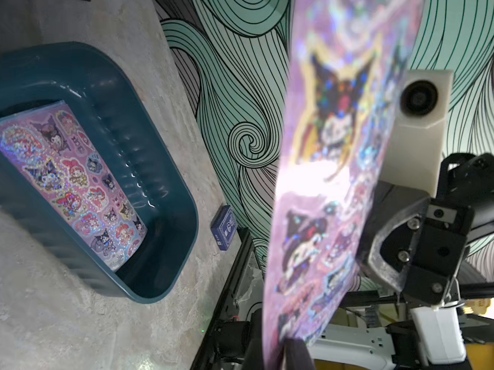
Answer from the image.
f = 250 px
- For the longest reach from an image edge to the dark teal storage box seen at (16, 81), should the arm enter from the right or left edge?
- Right
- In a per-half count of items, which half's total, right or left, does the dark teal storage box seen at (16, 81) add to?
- Left
